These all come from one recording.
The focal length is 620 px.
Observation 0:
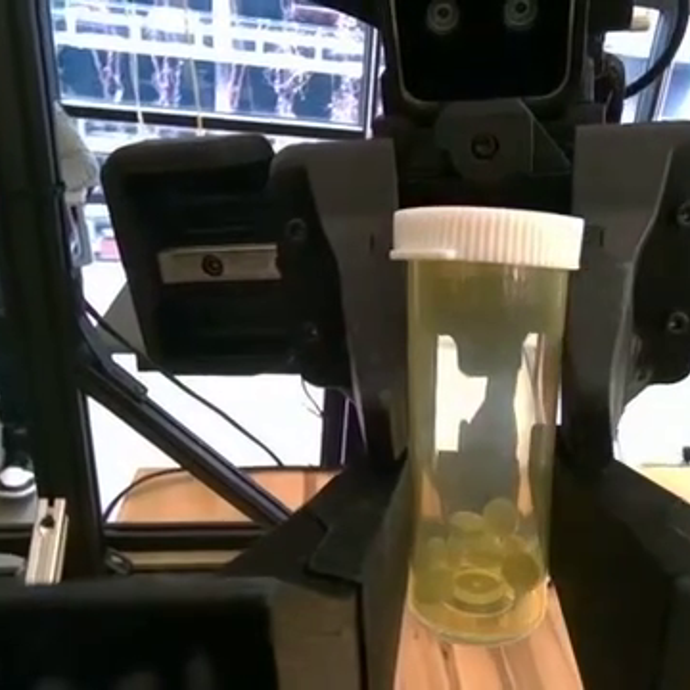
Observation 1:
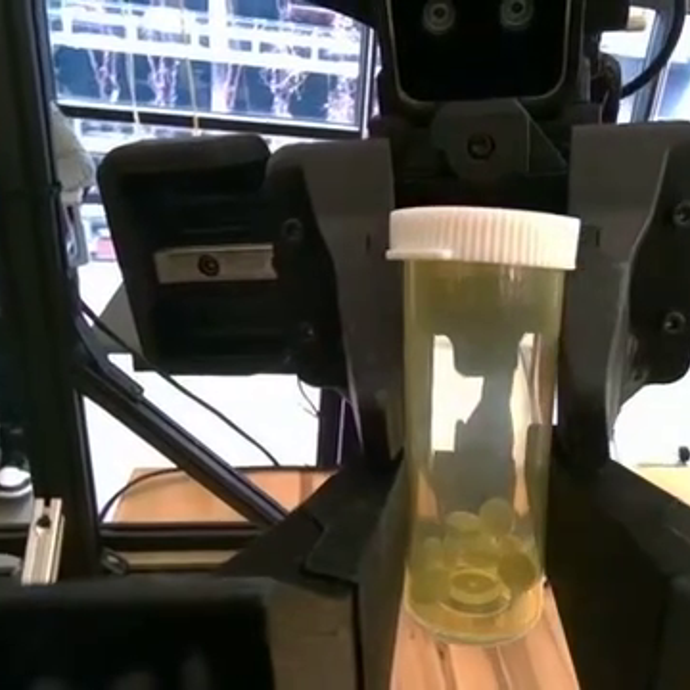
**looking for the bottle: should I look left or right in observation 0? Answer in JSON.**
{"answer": "right"}

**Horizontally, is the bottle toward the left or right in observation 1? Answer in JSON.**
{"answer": "right"}

